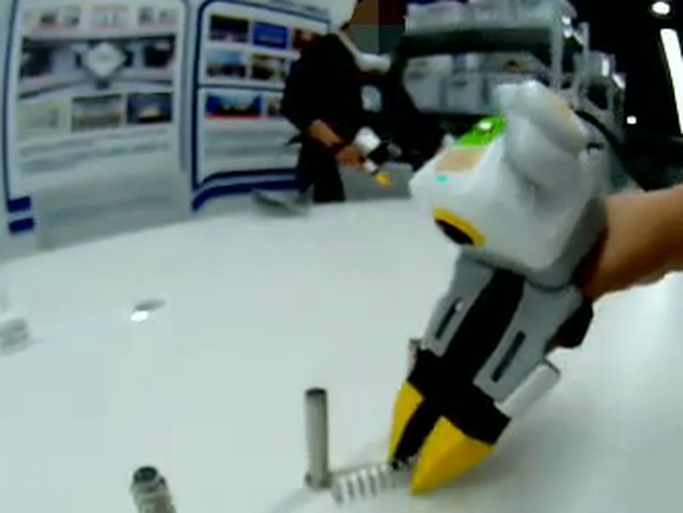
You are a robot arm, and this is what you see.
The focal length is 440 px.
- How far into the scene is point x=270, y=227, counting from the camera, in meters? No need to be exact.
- It's 0.98 meters away.
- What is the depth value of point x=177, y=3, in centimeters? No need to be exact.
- It's 193 centimeters away.
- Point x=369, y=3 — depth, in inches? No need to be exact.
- 60 inches, roughly.
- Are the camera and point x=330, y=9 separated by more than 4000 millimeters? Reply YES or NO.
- NO
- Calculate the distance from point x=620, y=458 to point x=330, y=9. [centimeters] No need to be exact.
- My estimate is 305 centimeters.
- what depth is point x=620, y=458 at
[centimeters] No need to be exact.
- Point x=620, y=458 sits about 22 centimeters away.
